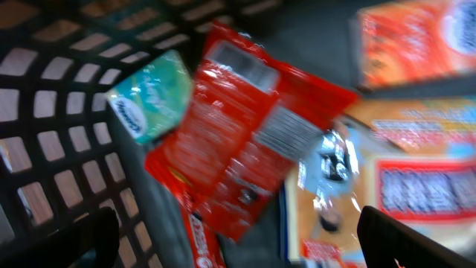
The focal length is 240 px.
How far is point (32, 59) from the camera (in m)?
0.147
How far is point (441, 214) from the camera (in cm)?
16.1
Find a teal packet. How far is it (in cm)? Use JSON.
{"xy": [152, 104], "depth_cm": 19.3}
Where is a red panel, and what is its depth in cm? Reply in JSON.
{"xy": [424, 185], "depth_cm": 16.5}
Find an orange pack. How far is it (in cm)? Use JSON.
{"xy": [416, 41], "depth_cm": 15.5}
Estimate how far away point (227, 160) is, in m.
0.172
